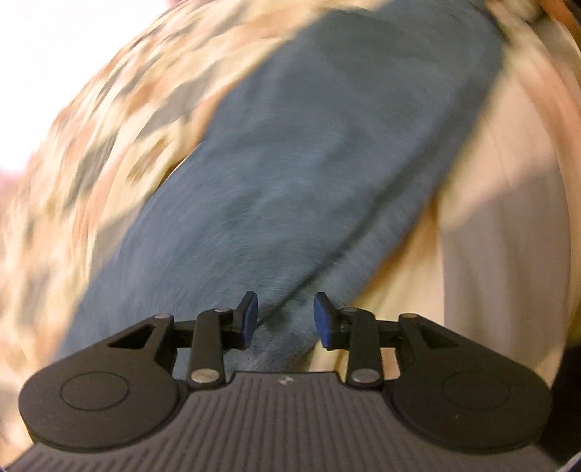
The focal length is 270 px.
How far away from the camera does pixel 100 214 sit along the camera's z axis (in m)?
0.306

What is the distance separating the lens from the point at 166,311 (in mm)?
190

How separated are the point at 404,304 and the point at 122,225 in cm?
30.4

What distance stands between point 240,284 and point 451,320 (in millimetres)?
135

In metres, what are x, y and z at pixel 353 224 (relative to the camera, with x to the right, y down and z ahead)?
(0.041, -0.008, 0.170)

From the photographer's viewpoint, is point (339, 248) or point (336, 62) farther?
point (336, 62)

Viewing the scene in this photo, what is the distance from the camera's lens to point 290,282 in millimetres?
167

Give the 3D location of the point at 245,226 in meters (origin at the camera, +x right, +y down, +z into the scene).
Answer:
(-0.032, -0.007, 0.193)

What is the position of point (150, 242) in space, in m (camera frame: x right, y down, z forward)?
(-0.128, 0.006, 0.226)

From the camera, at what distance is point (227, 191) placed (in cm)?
21.2

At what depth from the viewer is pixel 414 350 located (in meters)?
0.069

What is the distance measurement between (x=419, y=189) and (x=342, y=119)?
0.278 feet

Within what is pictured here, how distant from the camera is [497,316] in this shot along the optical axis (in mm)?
116

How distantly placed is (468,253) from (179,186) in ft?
0.787

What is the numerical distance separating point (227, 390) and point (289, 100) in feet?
0.737

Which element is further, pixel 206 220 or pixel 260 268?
pixel 206 220

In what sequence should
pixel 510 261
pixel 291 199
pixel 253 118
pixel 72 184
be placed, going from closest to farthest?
1. pixel 510 261
2. pixel 291 199
3. pixel 253 118
4. pixel 72 184

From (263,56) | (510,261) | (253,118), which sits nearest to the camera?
(510,261)

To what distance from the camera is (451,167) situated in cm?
16.6

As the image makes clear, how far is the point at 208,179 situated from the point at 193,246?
6.2 cm

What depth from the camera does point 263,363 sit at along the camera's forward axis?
6.18 inches

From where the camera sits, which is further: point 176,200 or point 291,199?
point 176,200

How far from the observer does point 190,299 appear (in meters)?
0.186
